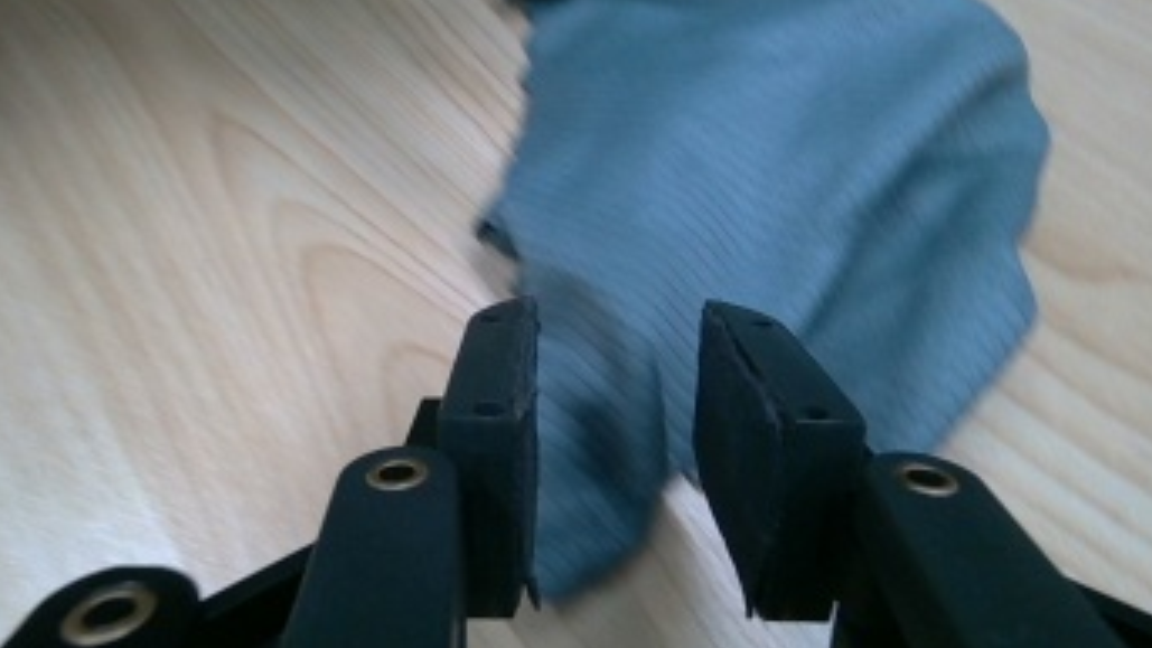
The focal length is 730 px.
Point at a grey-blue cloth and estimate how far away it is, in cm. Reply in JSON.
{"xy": [780, 146], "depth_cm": 12.9}
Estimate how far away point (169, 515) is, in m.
0.117
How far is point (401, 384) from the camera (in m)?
0.130
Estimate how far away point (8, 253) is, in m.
0.143
